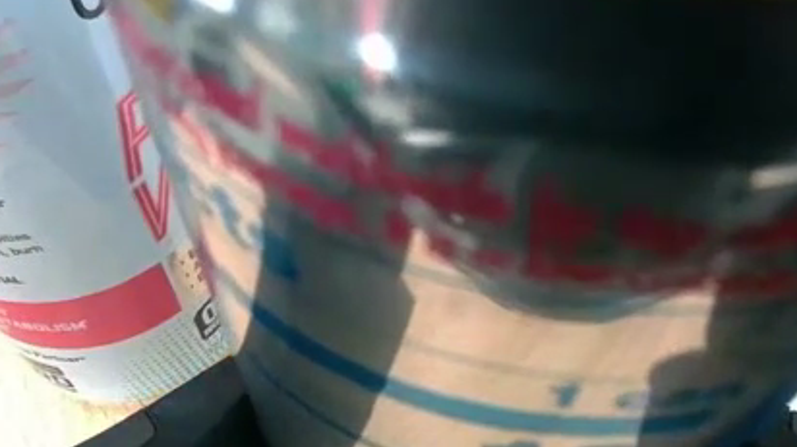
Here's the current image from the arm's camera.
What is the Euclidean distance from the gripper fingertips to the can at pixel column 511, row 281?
6.0 centimetres

